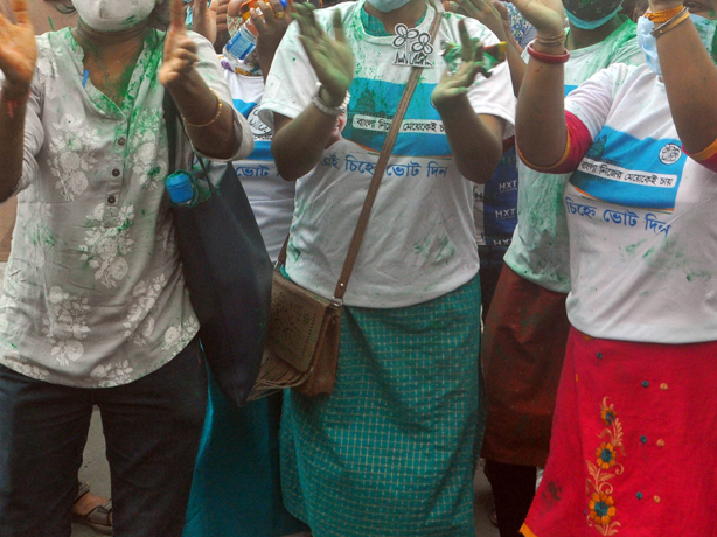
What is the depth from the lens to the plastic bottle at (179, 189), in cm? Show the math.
Opposite edges: (179, 169), (179, 204)
Physical size parallel to the image plane ≈ 7.8 cm
Size in the image = 204 − 169 = 35 px
Focal length ≈ 890 px
Distance from the camera = focal length × physical size / size in the image = 890 × 7.8 / 35 = 198.3 cm
